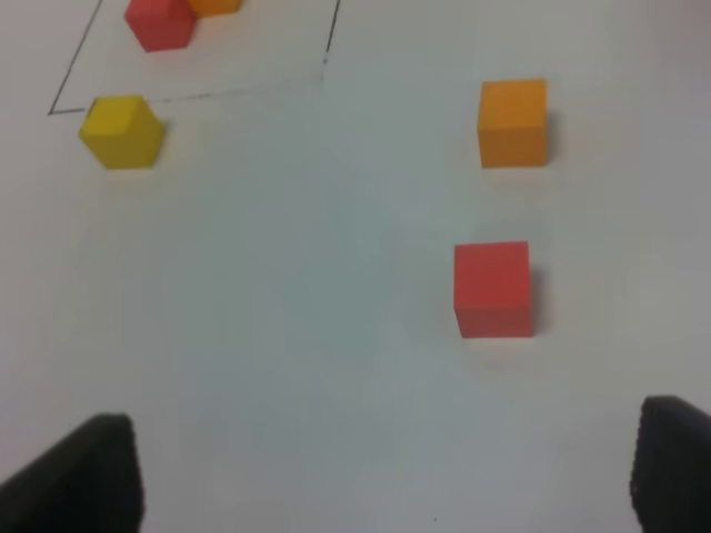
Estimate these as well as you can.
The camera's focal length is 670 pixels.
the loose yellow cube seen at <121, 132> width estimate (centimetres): 6.1
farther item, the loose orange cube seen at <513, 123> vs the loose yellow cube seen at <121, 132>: loose yellow cube
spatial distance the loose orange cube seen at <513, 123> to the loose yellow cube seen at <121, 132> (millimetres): 277
